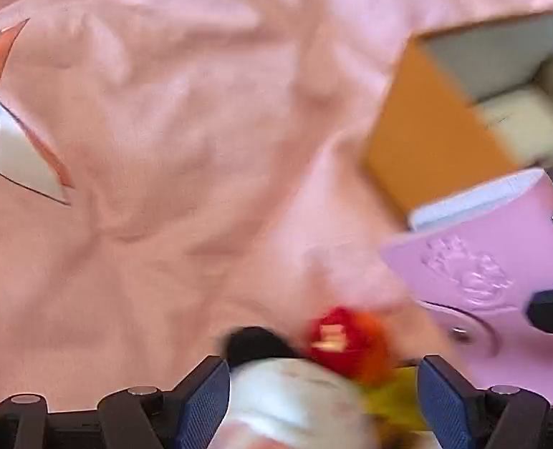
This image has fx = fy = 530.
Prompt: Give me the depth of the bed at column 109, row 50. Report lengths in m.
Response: 0.302 meters

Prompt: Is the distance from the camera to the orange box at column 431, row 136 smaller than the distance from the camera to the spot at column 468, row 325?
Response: no

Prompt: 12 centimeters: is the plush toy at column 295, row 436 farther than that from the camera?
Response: yes

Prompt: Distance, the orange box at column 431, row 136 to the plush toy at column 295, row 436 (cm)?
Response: 16.7 centimeters

